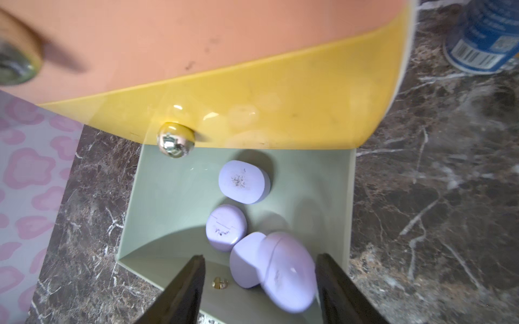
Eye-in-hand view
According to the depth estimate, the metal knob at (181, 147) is 10.0 cm from the camera.
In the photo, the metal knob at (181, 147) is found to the left of the gripper.
